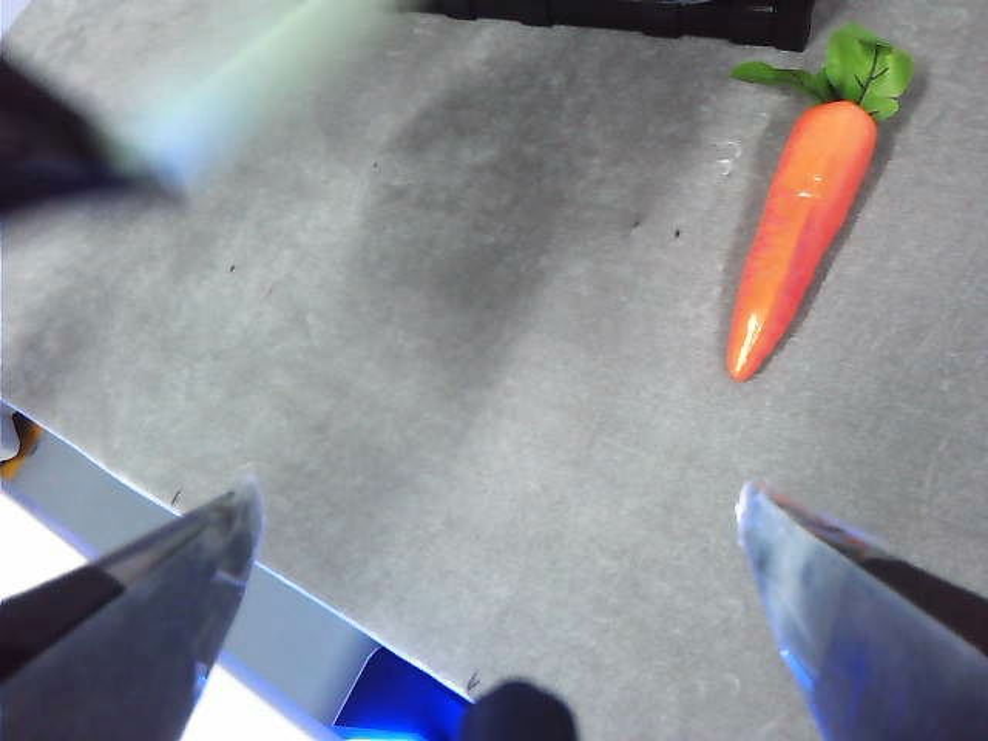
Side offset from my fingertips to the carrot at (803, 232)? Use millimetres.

137 to the right

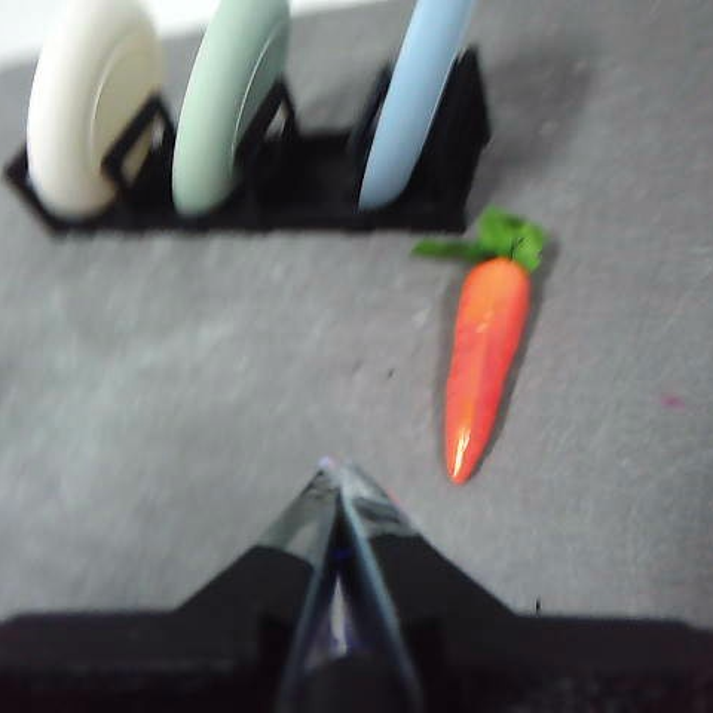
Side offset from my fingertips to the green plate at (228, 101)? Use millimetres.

72 to the left

